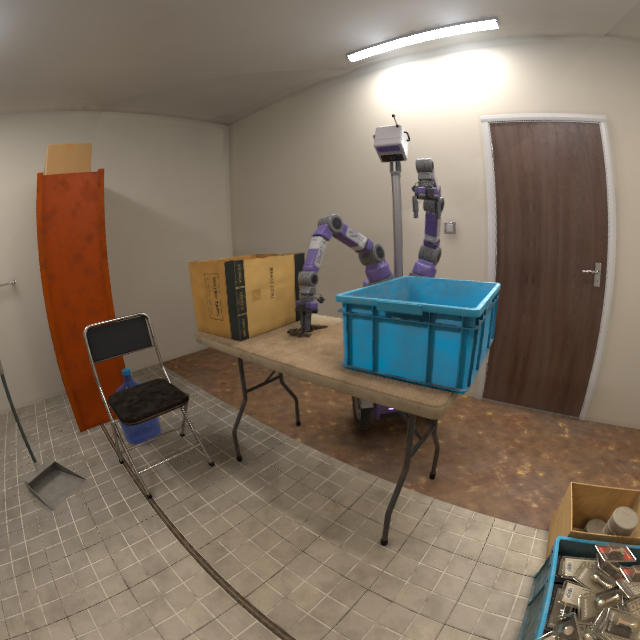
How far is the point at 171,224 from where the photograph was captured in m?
3.033

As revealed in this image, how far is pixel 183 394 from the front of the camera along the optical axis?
1.491 metres

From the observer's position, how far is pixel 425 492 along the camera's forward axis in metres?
1.330

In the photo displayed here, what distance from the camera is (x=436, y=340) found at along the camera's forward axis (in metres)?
0.809

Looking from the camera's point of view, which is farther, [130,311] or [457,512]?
[130,311]

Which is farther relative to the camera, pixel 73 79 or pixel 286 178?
pixel 286 178

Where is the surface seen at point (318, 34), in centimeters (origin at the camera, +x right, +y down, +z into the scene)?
(-1.1, -200.0, 160.0)

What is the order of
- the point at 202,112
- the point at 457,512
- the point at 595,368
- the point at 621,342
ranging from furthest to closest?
1. the point at 202,112
2. the point at 595,368
3. the point at 621,342
4. the point at 457,512

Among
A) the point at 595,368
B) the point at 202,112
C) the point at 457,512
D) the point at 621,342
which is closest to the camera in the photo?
the point at 457,512

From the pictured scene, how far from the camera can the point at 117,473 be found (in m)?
1.423

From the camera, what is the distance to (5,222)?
1.687 metres

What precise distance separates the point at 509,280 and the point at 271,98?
2.777 meters

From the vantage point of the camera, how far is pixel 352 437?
72.75 inches

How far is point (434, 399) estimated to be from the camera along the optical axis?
2.566 feet

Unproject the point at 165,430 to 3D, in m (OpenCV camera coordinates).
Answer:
(-1.053, 0.753, 1.908)

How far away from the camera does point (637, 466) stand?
104.3 cm

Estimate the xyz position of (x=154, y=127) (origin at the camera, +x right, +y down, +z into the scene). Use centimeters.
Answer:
(-174.7, -203.2, 262.0)

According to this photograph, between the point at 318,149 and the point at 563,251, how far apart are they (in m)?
2.168

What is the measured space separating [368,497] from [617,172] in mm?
2377

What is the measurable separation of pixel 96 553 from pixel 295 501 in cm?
98.4

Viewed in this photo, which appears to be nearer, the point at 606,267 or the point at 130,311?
the point at 606,267

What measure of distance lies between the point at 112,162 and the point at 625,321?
14.355 feet

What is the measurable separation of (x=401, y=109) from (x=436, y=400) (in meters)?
2.238
